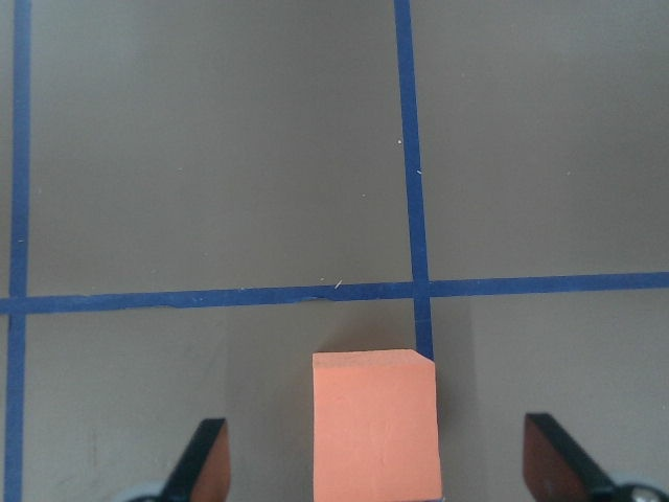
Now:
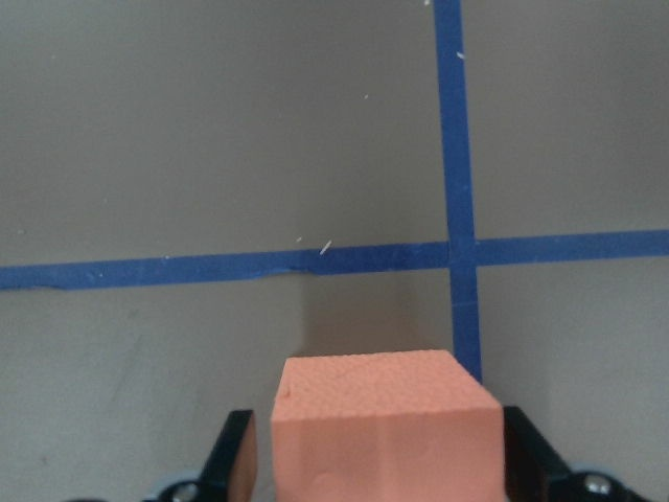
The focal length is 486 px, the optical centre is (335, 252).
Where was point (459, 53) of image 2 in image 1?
[417, 172]
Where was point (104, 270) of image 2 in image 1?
[202, 297]
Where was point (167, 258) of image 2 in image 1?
[241, 290]
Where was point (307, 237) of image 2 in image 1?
[327, 278]
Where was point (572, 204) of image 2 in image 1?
[487, 260]
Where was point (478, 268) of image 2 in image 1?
[431, 298]
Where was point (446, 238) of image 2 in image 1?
[411, 280]
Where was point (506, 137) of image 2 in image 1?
[446, 220]
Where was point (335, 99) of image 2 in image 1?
[344, 197]
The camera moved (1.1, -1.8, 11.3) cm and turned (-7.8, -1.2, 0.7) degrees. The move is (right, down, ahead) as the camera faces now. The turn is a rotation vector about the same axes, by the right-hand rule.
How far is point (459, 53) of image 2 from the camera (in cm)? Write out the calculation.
Match in image 1: (417, 172)
Lens distortion: small
Corrected for the turn = (417, 172) rotated by (7.8, 1.2, -0.7) degrees = (429, 100)
Parallax in y = 100 − 53 = 47 px
Pixels from centre = 100 − 252 = -152 px
Depth = (focal length × move down − pixels from centre × move ahead) / parallax = (486 × (-1.8) − (-152) × 11.3) / 47 = (-874.8 − (-1717.6)) / 47 = 842.8 / 47 = 17.9 cm
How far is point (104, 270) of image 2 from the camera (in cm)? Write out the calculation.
Match in image 1: (202, 297)
Lens distortion: small
Corrected for the turn = (202, 297) rotated by (7.8, 1.2, -0.7) degrees = (213, 232)
Parallax in x = 213 − 104 = 109 px
Pixels from centre = 213 − 335 = -122 px
Depth = (focal length × move right − pixels from centre × move ahead) / parallax = (486 × 1.1 − (-122) × 11.3) / 109 = (534.6 − (-1378.6)) / 109 = 1913.2 / 109 = 17.6 cm
